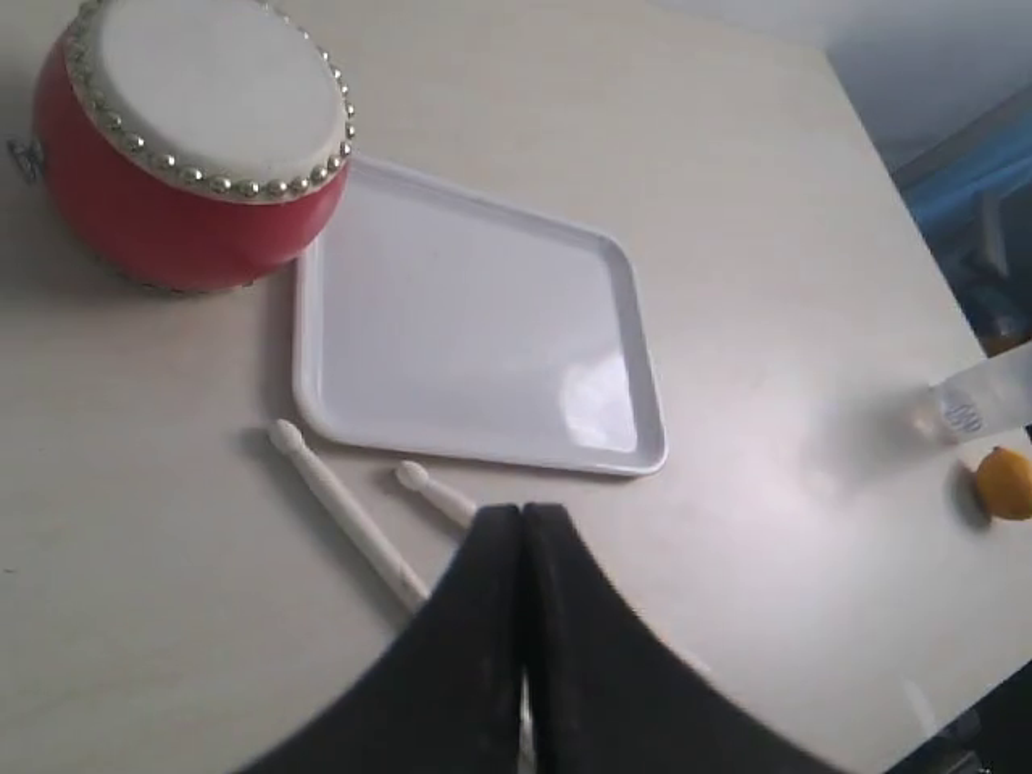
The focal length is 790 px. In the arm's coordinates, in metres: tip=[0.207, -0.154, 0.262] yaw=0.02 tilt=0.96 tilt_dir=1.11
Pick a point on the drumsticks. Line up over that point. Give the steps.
Drumsticks: pixel (347, 508)
Where the gripper would land: (138, 677)
Error right in the picture ≈ 0.081 m
Error up in the picture ≈ 0.082 m
Picture right, in the arm's axes = (cos(yaw), sin(yaw)) = (cos(0.02), sin(0.02)) = (1.000, 0.020)
Picture up, in the arm's axes = (-sin(yaw), cos(yaw)) = (-0.020, 1.000)
Move = error right · picture right + error up · picture up = 0.081 · (1.000, 0.020) + 0.082 · (-0.020, 1.000) = (0.079, 0.084) m
Target = tip + move = (0.207, -0.154) + (0.079, 0.084) = (0.286, -0.070) m
Length of the move = √(0.079² + 0.084²) = 0.115 m
Lined up already (within 0.02 m)? 0.115 ≥ 0.02, so no
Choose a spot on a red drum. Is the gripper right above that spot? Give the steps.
Red drum: pixel (153, 242)
Where the gripper would land: (138, 677)
Error right in the picture ≈ -0.038 m
Error up in the picture ≈ 0.174 m
Picture right, in the arm's axes = (cos(yaw), sin(yaw)) = (cos(0.02), sin(0.02)) = (1.000, 0.020)
Picture up, in the arm's axes = (-sin(yaw), cos(yaw)) = (-0.020, 1.000)
Move = error right · picture right + error up · picture up = -0.038 · (1.000, 0.020) + 0.174 · (-0.020, 1.000) = (-0.041, 0.173) m
Target = tip + move = (0.207, -0.154) + (-0.041, 0.173) = (0.166, 0.019) m
Length of the move = √((-0.041)² + 0.173²) = 0.178 m
Lined up (within 0.02 m)? 0.178 ≥ 0.02, so no
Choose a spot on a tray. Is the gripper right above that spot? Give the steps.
Tray: pixel (470, 323)
Where the gripper would land: (138, 677)
Error right in the picture ≈ 0.154 m
Error up in the picture ≈ 0.215 m
Picture right, in the arm's axes = (cos(yaw), sin(yaw)) = (cos(0.02), sin(0.02)) = (1.000, 0.020)
Picture up, in the arm's axes = (-sin(yaw), cos(yaw)) = (-0.020, 1.000)
Move = error right · picture right + error up · picture up = 0.154 · (1.000, 0.020) + 0.215 · (-0.020, 1.000) = (0.150, 0.218) m
Target = tip + move = (0.207, -0.154) + (0.150, 0.218) = (0.357, 0.064) m
Length of the move = √(0.150² + 0.218²) = 0.265 m
Lined up (within 0.02 m)? 0.265 ≥ 0.02, so no
